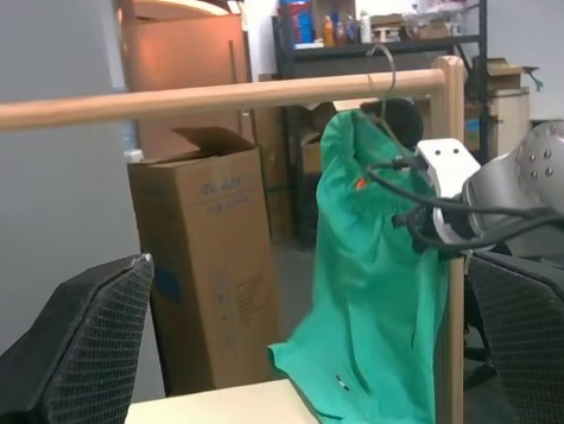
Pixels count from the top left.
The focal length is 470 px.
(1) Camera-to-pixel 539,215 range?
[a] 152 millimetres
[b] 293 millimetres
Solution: b
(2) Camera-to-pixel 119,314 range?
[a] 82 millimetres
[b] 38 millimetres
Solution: a
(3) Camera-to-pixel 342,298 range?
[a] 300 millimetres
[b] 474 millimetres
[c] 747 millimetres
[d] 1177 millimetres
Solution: b
